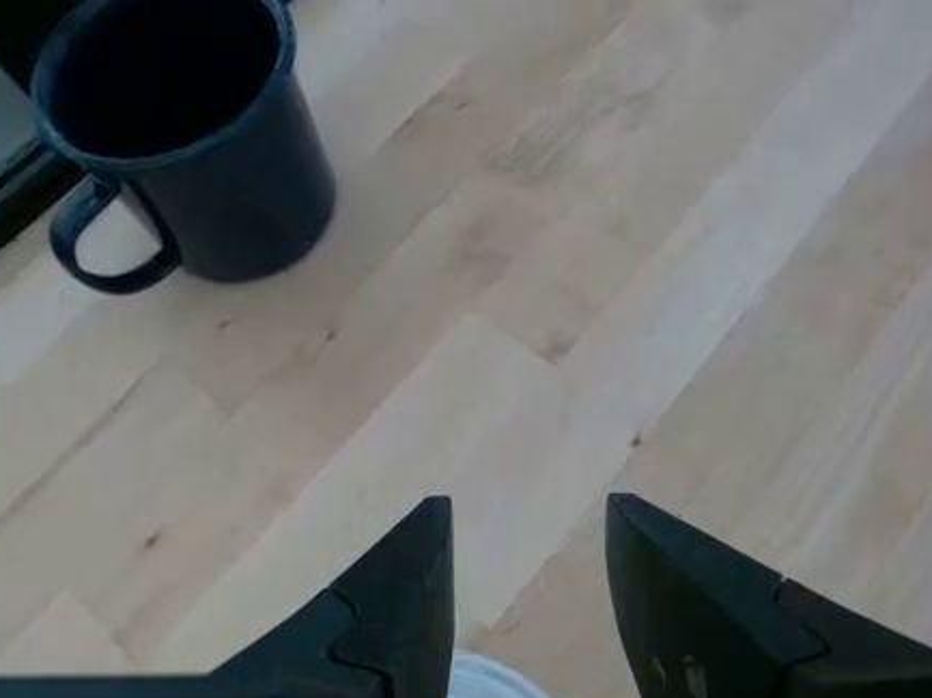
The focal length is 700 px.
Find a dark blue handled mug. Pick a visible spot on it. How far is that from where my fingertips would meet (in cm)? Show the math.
Where the fingertips would meet: at (524, 517), depth: about 11.0 cm
Dark blue handled mug: at (168, 100), depth: about 30.9 cm
Ahead = object depth - fingertip depth = 30.9 - 11.0 = 19.9 cm
Right of the fingertips: about -14.0 cm
Down from the fingertips: about -15.1 cm
Total distance = sqrt(ahead^2 + right^2 + down^2) = sqrt(19.9^2 + (-14.0)^2 + (-15.1)^2) = 28.6 cm
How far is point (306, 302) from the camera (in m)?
0.319
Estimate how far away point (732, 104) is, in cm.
34.4
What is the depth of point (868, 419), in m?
0.277
